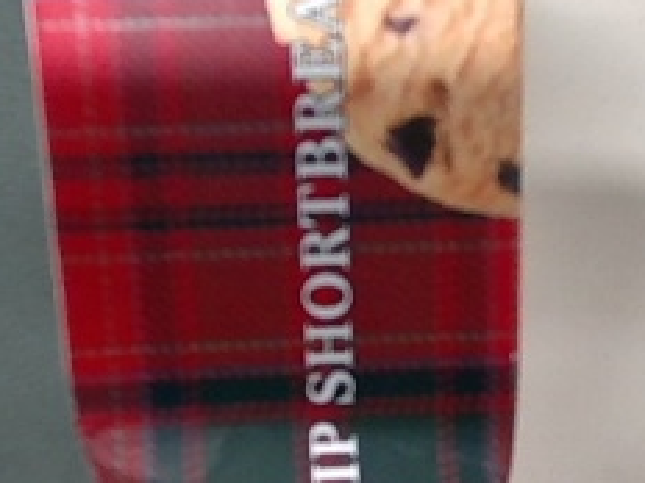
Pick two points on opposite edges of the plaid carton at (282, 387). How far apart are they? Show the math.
True size ≈ 3.6 cm
Endpoints: (73, 387), (515, 387)
Size in pixels = 515 − 73 = 442 px
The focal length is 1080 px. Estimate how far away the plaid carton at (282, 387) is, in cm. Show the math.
Depth = focal length × true size ÷ size in pixels = 1080 × 3.6 ÷ 442 = 8.8 cm
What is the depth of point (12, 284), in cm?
22.9
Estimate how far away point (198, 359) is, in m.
0.09
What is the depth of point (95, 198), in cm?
8.5
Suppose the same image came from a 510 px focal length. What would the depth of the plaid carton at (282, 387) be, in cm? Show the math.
Depth = focal length × true size ÷ size in pixels = 510 × 3.6 ÷ 442 = 4.2 cm
